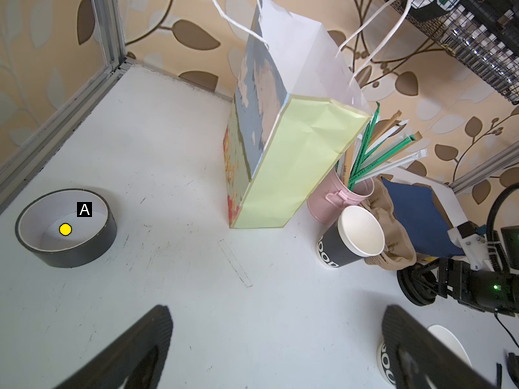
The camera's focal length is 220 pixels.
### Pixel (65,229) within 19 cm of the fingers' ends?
no

